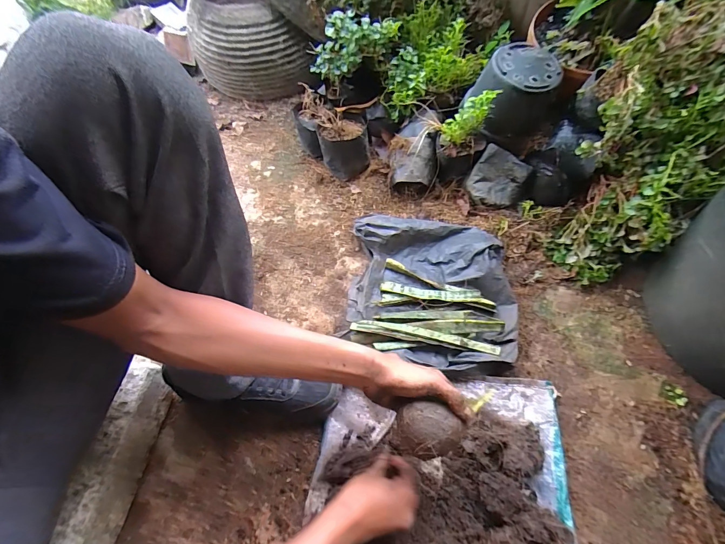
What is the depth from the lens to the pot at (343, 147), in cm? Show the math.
Edge pixels: (344, 118), (344, 181)
Actual span parallel to the image plane ≈ 13.7 cm
Span in the image = 181 − 118 = 63 px
Focal length ≈ 340 px
Distance from the camera = focal length × actual span ÷ span in the image = 340 × 13.7 ÷ 63 = 73.9 cm
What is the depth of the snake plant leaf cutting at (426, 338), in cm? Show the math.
Edge pixels: (351, 323), (500, 349)
Actual span parallel to the image plane ≈ 24.6 cm
Span in the image = √((500 − 351)² + (349 − 323)²) = 151 px
Distance from the camera = focal length × actual span ÷ span in the image = 340 × 24.6 ÷ 151 = 55.4 cm
